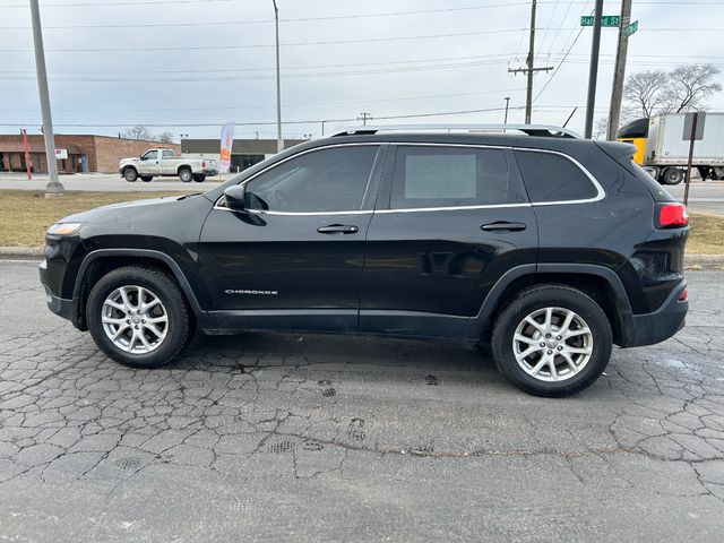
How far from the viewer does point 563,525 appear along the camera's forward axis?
7.68ft

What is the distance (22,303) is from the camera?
588cm

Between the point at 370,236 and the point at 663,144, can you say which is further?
the point at 663,144

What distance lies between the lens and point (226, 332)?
391 cm

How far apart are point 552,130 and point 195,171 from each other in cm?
3068

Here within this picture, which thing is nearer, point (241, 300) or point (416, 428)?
point (416, 428)

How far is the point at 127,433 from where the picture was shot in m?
3.08

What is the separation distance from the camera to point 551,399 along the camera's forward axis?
142 inches

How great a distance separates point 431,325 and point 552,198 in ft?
3.99

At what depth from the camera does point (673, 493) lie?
2564mm

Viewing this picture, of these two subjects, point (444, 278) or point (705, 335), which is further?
point (705, 335)

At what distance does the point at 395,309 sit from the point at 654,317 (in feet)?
5.84

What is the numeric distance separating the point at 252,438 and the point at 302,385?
785 mm

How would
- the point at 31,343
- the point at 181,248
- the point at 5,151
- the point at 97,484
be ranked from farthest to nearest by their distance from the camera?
the point at 5,151
the point at 31,343
the point at 181,248
the point at 97,484

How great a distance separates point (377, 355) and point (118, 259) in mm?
2245

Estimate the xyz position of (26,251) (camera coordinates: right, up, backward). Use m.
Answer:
(-5.68, 0.34, -8.62)

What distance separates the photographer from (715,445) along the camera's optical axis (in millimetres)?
3025

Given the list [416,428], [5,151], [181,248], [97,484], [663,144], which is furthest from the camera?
[5,151]

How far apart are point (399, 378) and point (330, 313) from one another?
0.76m

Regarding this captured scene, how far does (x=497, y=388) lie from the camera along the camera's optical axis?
379 centimetres

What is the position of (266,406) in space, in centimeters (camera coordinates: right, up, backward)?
(-65, -91, -345)

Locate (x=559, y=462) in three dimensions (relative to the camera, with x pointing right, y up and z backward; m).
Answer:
(1.10, -1.06, -2.84)

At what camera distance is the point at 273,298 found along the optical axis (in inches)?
149
